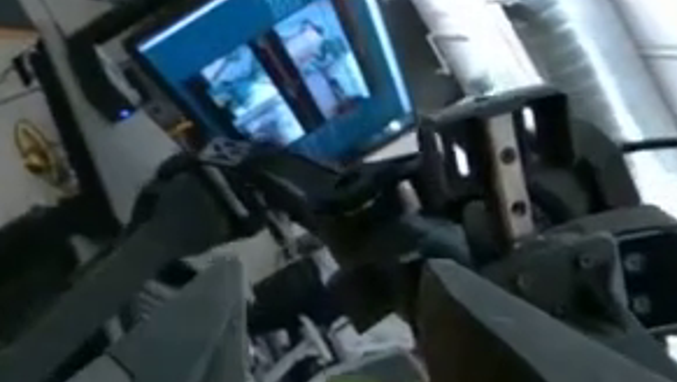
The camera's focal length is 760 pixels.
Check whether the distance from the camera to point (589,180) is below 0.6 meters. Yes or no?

Yes

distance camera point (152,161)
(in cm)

145.1 centimeters

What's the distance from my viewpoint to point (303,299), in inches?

128.4 inches

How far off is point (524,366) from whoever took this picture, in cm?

7.4 centimeters

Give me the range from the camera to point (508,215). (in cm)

28.4 centimeters

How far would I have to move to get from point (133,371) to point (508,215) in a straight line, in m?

0.229 meters

